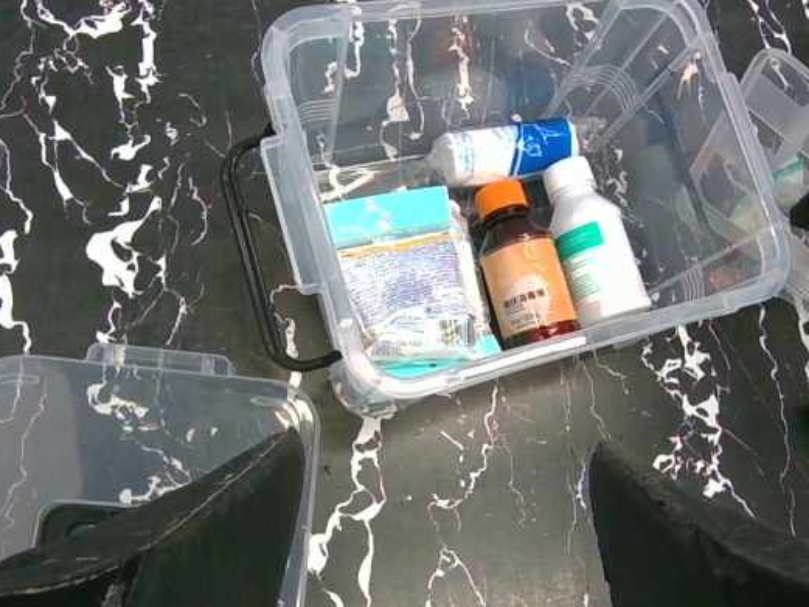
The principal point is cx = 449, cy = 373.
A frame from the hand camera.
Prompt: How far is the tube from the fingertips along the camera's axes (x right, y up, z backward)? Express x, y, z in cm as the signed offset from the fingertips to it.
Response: (3.1, 15.0, -20.6)

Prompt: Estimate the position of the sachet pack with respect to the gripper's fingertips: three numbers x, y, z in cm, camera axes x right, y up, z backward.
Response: (-2.1, 6.5, -16.7)

